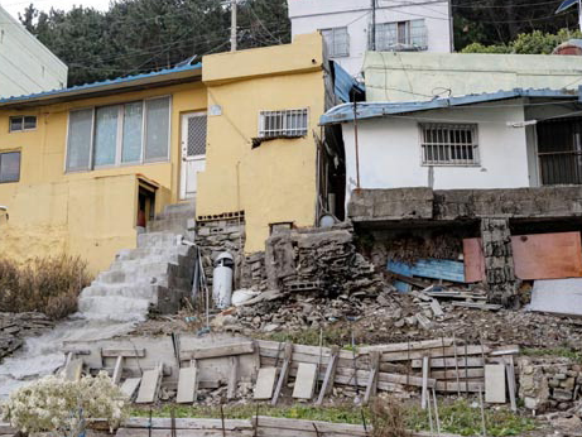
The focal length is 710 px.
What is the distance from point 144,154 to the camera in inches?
702

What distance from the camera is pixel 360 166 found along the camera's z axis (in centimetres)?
1472

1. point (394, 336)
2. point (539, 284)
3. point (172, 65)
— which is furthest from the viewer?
point (172, 65)

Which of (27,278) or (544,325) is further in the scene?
(27,278)

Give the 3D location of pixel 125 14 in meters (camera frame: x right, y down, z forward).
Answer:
(-7.94, -9.78, 34.24)

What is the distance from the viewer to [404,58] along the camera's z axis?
60.1 feet

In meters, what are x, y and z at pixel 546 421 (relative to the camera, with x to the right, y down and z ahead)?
(3.02, 2.40, 8.42)

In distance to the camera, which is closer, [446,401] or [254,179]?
[446,401]

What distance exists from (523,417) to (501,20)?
79.5 ft

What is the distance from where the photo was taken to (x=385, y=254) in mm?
14380

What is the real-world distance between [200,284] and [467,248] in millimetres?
5557

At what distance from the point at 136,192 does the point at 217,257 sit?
8.00ft

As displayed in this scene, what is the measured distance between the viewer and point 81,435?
268 inches

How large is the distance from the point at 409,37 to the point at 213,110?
470 inches

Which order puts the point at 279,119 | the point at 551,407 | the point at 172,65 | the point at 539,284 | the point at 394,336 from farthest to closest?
the point at 172,65 > the point at 279,119 > the point at 539,284 > the point at 394,336 > the point at 551,407

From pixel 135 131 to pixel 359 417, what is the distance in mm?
11725

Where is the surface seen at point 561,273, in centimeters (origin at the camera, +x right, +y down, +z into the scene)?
(508, 103, 1341)

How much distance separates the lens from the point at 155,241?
1537cm

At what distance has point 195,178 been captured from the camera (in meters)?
17.3

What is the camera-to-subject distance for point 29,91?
2427 cm

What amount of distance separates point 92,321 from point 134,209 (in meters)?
3.28

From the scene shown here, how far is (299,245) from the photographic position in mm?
13426

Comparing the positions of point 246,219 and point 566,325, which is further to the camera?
point 246,219
